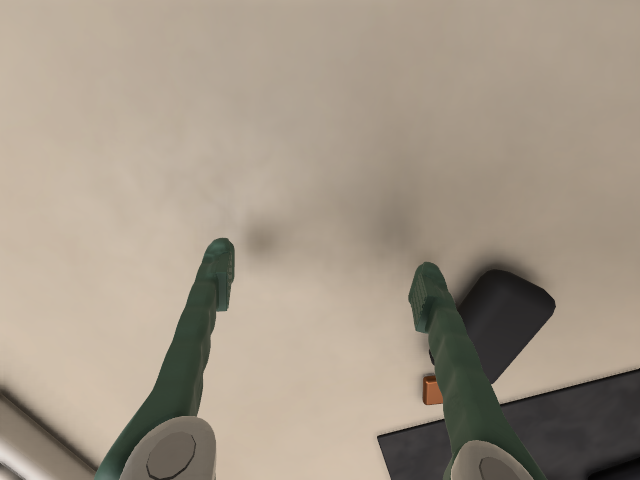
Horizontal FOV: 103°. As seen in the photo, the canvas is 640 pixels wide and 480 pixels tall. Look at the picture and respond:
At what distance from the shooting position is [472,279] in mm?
221

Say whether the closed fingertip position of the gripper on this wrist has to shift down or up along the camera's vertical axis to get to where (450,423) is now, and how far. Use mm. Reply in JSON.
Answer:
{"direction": "down", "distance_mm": 44}

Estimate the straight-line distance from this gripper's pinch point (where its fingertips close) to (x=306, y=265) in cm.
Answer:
3.8

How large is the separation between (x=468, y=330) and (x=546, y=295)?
6.6cm

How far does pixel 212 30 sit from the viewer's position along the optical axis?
16.0cm

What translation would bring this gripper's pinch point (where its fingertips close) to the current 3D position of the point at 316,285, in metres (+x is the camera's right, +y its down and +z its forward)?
(-0.006, 0.018, 0.042)

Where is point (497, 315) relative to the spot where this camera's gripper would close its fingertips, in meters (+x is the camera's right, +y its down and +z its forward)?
(0.135, 0.038, 0.022)

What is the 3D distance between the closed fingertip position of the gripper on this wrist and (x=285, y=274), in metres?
0.050

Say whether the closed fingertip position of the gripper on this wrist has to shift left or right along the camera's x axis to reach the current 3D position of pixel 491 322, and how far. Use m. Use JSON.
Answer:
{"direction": "right", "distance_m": 0.132}

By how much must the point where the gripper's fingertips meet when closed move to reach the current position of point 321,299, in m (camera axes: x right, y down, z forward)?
(-0.002, 0.031, 0.046)

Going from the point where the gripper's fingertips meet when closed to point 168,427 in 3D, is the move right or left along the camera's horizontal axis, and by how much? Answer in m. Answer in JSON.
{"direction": "left", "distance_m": 0.040}

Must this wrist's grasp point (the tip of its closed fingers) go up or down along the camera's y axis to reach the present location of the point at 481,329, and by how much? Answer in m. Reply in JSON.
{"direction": "down", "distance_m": 0.050}

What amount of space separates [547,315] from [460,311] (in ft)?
0.205

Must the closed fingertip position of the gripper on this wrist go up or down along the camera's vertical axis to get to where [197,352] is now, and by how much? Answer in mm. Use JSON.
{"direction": "down", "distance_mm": 17}

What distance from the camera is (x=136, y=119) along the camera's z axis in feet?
0.569

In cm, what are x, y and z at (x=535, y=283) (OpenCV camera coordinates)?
(19.1, 3.9, 22.4)

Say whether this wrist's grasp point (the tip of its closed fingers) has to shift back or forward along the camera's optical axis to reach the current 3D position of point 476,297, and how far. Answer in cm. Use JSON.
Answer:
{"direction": "forward", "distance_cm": 3.0}

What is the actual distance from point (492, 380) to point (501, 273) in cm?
9.7

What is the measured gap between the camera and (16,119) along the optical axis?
171 millimetres

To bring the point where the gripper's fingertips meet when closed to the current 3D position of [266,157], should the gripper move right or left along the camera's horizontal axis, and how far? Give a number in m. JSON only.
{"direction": "left", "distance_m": 0.042}
